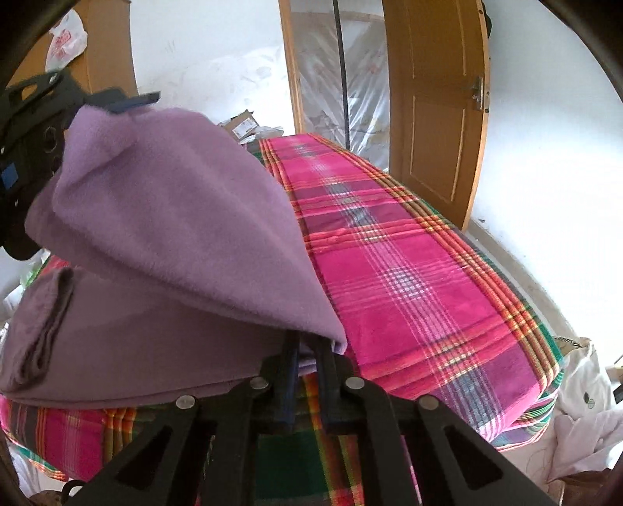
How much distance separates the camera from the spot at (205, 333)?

About 0.151 meters

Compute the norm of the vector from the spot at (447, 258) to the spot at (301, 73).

About 1.799 meters

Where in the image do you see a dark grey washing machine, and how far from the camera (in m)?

Dark grey washing machine not visible

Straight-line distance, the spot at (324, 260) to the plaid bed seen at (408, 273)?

About 0.067 meters

